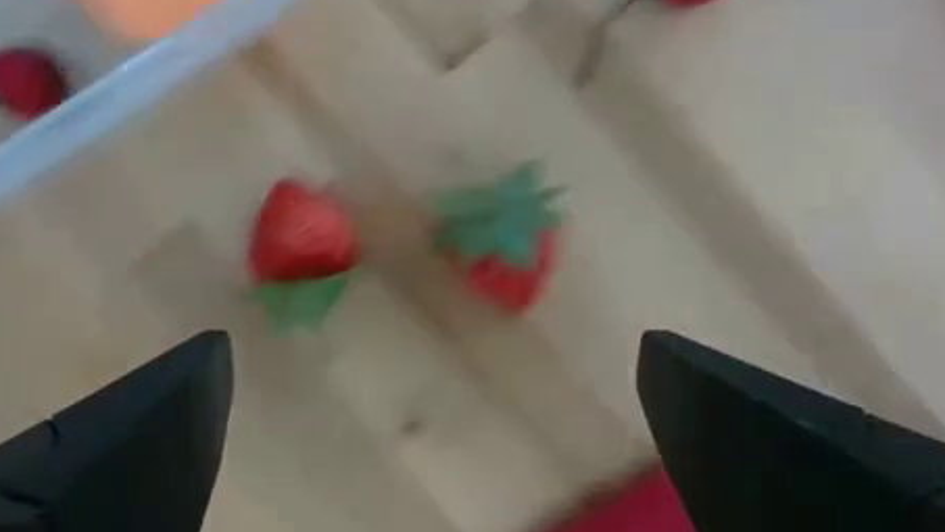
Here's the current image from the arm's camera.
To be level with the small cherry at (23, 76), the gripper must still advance 4 inches.
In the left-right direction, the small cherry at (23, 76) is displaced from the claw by 5 inches left.
